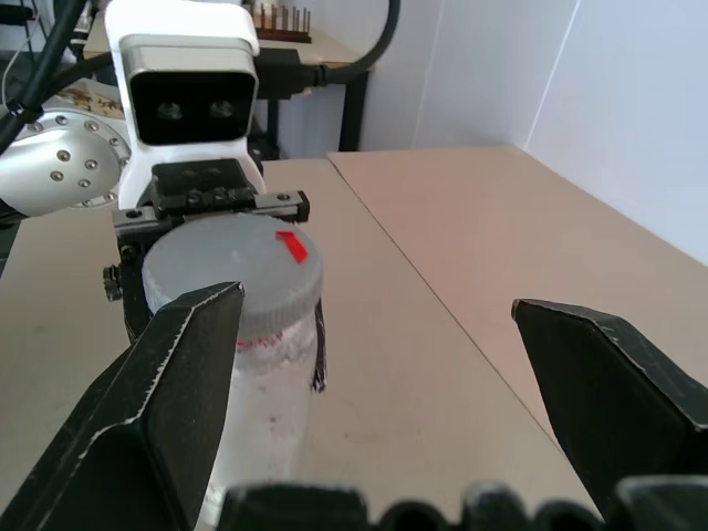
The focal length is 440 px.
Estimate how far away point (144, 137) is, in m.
0.16
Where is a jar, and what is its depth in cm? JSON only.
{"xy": [263, 253], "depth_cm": 13.0}
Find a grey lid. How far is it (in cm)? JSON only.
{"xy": [235, 248], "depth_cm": 13.1}
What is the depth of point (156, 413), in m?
0.06
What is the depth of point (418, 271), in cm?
49.3
